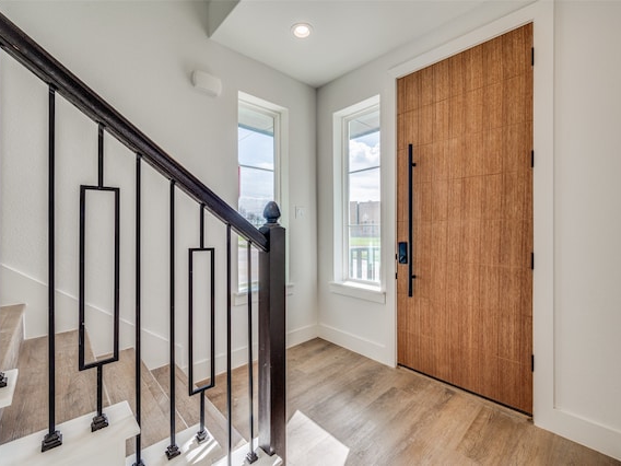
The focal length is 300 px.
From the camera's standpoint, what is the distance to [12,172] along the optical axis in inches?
58.6

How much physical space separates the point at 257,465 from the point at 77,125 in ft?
6.33

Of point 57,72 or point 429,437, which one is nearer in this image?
point 57,72

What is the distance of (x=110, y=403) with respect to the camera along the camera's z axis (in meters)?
1.19

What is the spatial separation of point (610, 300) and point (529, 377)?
0.61 m

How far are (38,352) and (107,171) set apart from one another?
1.00 meters

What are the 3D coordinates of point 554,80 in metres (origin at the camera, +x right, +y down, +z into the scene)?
(1.34, -0.83, 1.64)

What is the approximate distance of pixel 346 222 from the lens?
2.90m

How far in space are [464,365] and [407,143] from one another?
163cm

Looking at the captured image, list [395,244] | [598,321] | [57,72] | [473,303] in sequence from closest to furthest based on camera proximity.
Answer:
[57,72] < [598,321] < [473,303] < [395,244]

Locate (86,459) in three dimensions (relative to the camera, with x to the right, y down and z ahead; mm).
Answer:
(-583, 592, 772)

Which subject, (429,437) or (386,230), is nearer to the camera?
(429,437)

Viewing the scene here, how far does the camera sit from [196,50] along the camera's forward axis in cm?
214

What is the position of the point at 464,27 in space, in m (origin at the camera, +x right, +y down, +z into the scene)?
(1.01, -1.35, 1.96)

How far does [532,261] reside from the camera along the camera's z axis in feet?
5.65

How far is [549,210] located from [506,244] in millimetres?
284

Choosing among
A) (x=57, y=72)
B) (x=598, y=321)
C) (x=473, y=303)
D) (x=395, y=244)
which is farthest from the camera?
(x=395, y=244)

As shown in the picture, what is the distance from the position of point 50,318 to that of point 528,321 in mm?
2199

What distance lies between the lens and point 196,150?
2.14m

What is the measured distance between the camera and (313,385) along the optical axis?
2137 mm

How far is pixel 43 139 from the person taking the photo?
157cm

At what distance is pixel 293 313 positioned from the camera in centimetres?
284

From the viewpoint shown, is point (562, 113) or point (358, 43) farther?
point (358, 43)
